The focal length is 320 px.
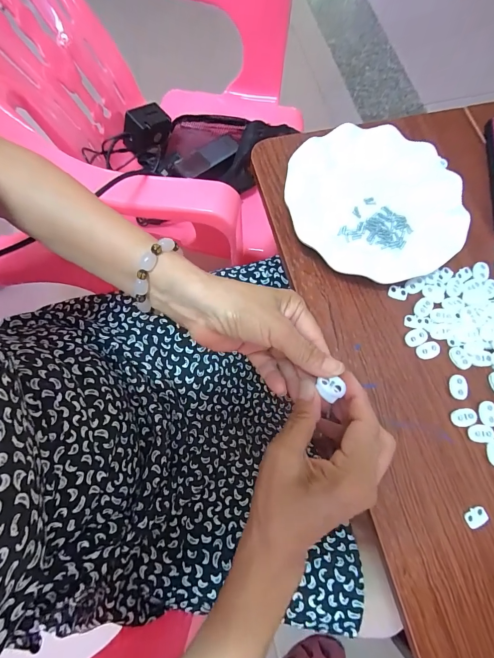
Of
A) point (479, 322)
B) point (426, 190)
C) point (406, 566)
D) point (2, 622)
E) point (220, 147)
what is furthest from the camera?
point (220, 147)

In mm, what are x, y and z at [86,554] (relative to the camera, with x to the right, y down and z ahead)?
(-146, 207, 288)

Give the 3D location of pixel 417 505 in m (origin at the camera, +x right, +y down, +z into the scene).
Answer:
(0.146, 0.152, 0.271)

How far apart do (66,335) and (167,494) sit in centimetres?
22.0

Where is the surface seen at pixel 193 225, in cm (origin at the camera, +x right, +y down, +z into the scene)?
(-6.6, -12.9, 39.8)

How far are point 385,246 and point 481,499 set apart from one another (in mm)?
251

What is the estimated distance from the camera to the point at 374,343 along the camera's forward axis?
12.33 inches

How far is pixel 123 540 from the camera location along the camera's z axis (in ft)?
1.034

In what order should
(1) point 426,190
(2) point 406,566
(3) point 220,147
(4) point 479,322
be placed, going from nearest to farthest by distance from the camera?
(2) point 406,566, (4) point 479,322, (1) point 426,190, (3) point 220,147

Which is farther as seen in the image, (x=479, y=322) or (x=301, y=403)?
(x=479, y=322)

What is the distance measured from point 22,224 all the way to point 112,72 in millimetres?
492

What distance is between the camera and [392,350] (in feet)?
1.024

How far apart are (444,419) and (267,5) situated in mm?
723

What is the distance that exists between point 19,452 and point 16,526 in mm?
43

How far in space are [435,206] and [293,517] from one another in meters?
0.347

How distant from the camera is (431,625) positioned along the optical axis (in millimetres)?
246

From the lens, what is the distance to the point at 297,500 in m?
0.209

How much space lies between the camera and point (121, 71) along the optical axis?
23.20 inches

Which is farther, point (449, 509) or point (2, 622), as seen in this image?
point (449, 509)

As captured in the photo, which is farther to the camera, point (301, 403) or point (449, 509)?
point (449, 509)

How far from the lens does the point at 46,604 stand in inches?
10.71

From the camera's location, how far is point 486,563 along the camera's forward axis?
0.260m

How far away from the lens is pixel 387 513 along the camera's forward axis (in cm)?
27.2
